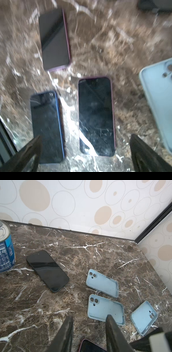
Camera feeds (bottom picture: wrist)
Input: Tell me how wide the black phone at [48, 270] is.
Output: 7.4 cm
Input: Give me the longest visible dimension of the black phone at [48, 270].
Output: 15.0 cm
